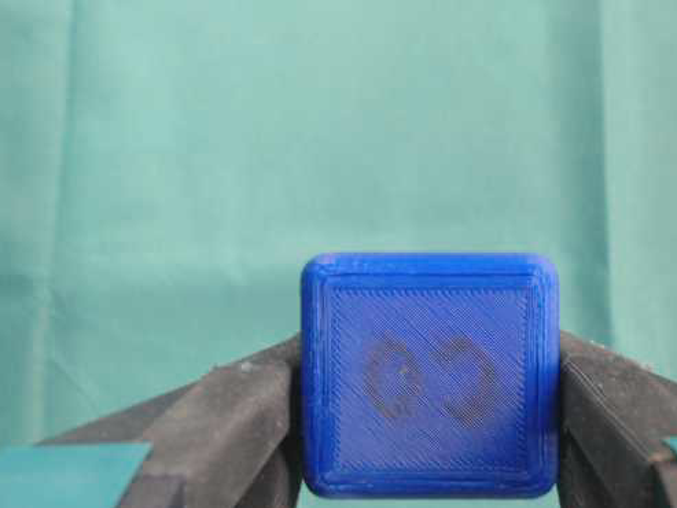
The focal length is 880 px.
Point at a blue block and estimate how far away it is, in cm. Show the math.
Pixel: (433, 349)
Opposite edges: (302, 375), (556, 375)
Apparent span = 556 − 302 = 254 px
Actual span ≈ 4.0 cm
Depth = focal length × actual span / apparent span = 880 × 4.0 / 254 = 13.9 cm
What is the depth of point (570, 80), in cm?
38.3
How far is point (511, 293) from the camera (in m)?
0.139
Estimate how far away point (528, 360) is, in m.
0.139
